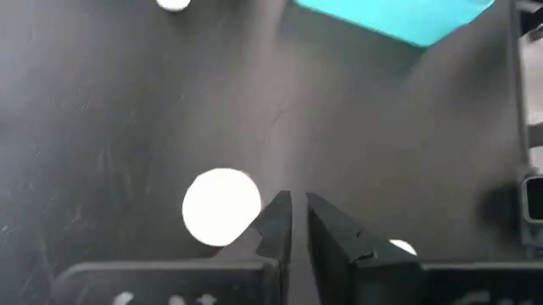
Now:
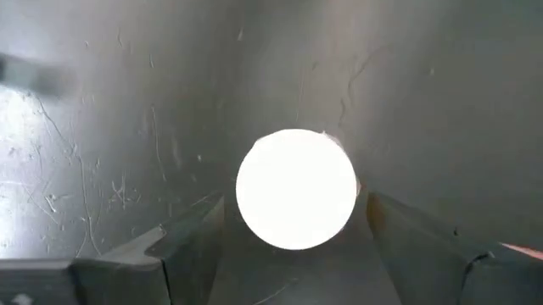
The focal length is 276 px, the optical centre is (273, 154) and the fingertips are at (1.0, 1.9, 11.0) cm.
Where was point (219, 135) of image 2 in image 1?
[164, 171]
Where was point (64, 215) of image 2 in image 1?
[17, 246]
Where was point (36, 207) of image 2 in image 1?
out of view
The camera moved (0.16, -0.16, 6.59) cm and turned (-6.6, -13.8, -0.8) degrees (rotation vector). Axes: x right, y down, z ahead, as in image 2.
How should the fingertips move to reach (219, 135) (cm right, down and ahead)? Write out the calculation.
Match in image 1: (164, 171)
Lens distortion: small
With the camera's turn undone = (164, 171) rotated by (6.6, 13.8, 0.8) degrees = (236, 138)
Shift in x = 236 - 219 = 17 px
Pixels from centre = 236 - 273 = -37 px
Depth = (focal length · move right - pixels from centre · move ahead) / shift = (276 · 0.16 - (-37) · 6.59) / 17 = (44.16 - (-243.83)) / 17 = 287.99 / 17 = 16.9 cm
Right of the camera = (x - centre x) · depth / focal length = (219 - 273) · 16.9 / 276 = -3.3 cm
Down from the camera = (y - centre y) · depth / focal length = (135 - 154) · 16.9 / 276 = -1.2 cm
Offset = (right, down, depth) - fingertips = (-3.3, -1.2, 16.9) - (1.0, 1.9, 11.0) = (-4.3, -3.1, 5.9) cm
Is that point where the fingertips would close? no
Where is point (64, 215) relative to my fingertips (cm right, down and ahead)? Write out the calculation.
Match in image 1: (17, 246)
Lens distortion: small
With the camera's turn undone = (17, 246) rotated by (6.6, 13.8, 0.8) degrees = (124, 198)
Shift in x = 124 - 64 = 60 px
Pixels from centre = 124 - 273 = -149 px
Depth = (focal length · move right - pixels from centre · move ahead) / shift = (276 · 0.16 - (-149) · 6.59) / 60 = (44.16 - (-981.91)) / 60 = 1026.07 / 60 = 17.1 cm
Right of the camera ≈ -13.1 cm
Down from the camera ≈ 3.9 cm
Offset = (right, down, depth) - fingertips = (-13.1, 3.9, 17.1) - (1.0, 1.9, 11.0) = (-14.1, 2.0, 6.1) cm
Is that point where the fingertips would close? no
